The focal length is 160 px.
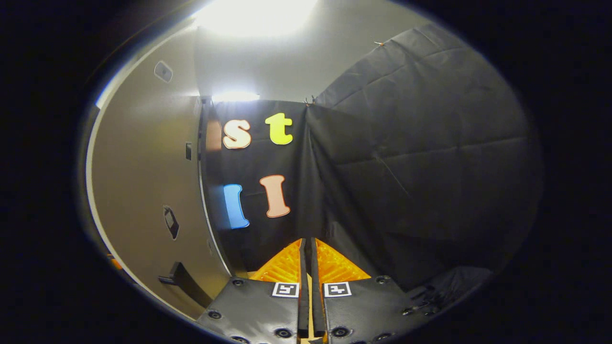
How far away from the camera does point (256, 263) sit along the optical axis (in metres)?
0.83

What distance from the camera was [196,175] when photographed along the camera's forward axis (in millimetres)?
281

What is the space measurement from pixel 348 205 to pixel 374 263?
16.60 inches

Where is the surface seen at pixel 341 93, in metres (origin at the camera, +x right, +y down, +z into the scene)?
(0.196, -0.526, 0.737)

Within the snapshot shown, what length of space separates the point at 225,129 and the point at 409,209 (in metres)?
1.08

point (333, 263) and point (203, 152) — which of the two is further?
point (203, 152)

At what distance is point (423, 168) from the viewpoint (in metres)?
0.39

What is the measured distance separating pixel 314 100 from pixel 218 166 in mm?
906

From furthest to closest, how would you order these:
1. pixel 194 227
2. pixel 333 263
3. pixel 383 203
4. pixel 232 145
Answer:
1. pixel 232 145
2. pixel 383 203
3. pixel 194 227
4. pixel 333 263

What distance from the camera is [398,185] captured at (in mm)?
485

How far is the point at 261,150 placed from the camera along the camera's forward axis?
97.0 centimetres

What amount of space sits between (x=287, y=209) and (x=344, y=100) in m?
0.85

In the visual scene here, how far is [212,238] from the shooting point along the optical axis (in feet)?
0.98

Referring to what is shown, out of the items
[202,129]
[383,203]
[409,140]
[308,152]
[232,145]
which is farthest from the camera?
[308,152]

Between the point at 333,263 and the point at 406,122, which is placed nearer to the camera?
the point at 333,263

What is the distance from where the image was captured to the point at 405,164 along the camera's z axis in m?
0.45

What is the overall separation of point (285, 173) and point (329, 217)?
0.46 m

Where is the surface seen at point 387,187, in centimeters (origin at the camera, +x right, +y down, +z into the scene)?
(31.8, 5.0, 53.6)

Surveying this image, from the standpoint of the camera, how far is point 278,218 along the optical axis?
3.192 feet

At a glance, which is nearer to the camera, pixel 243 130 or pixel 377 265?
pixel 377 265

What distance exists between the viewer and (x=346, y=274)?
0.237ft

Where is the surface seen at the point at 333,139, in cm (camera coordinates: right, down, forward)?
(15.8, -23.9, 84.9)

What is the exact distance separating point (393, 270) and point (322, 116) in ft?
3.65
